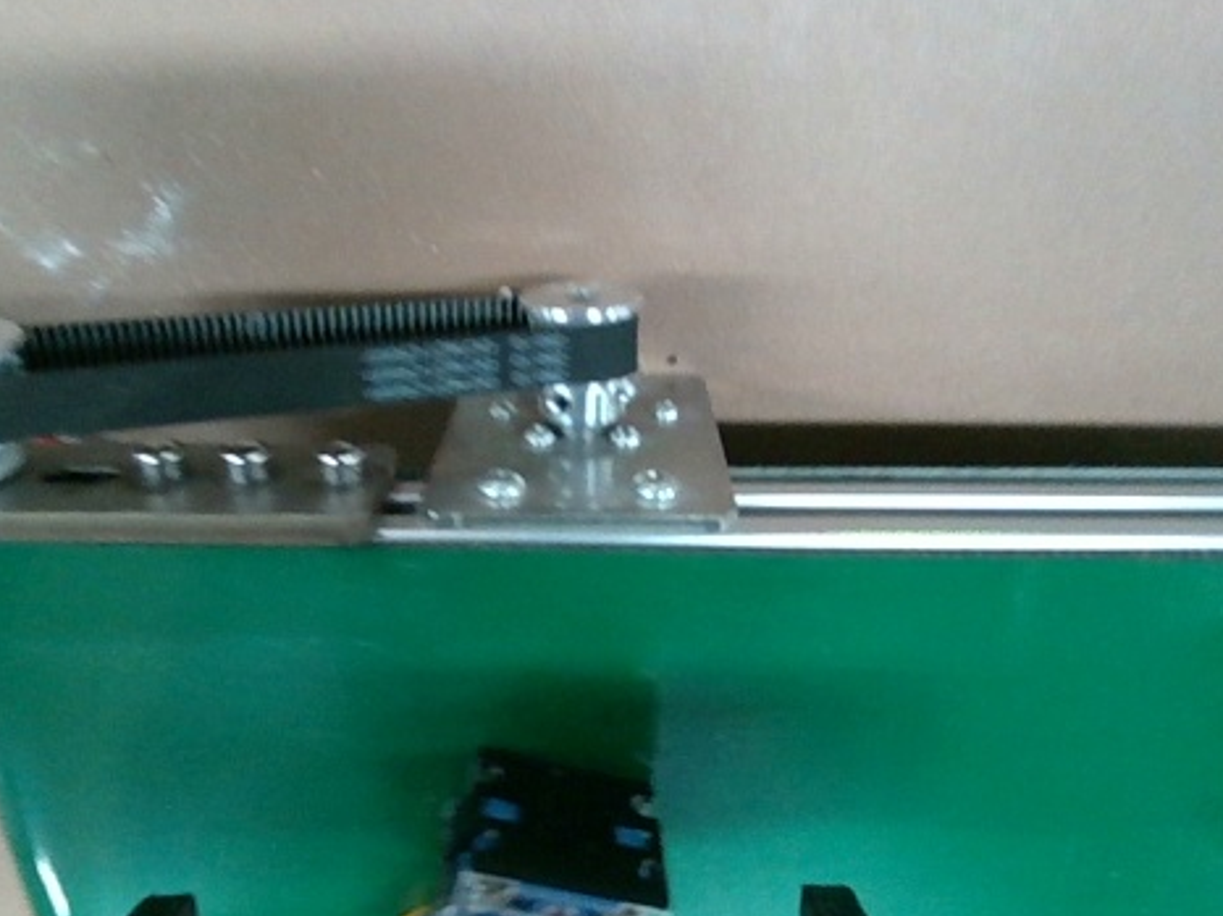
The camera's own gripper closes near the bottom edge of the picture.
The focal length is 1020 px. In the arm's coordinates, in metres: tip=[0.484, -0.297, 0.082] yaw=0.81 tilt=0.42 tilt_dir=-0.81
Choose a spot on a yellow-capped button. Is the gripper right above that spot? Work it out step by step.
Yellow-capped button: at (557, 901)
Spot straight below the gripper: (506, 913)
Error right in the image ≈ 0.009 m
Error up in the image ≈ 0.003 m
Image right, in the arm's axes = (cos(yaw), sin(yaw)) = (cos(0.81), sin(0.81)) = (0.689, 0.724)
Image up, in the arm's axes = (-sin(yaw), cos(yaw)) = (-0.724, 0.689)
Move = error right × image right + error up × image up = 0.009 × (0.689, 0.724) + 0.003 × (-0.724, 0.689) = (0.004, 0.009) m
Target = tip + move = (0.484, -0.297) + (0.004, 0.009) = (0.488, -0.288) m
Distance to move = √(0.004² + 0.009²) = 0.010 m
Lined up (within 0.02 m)? 0.010 < 0.02, so yes
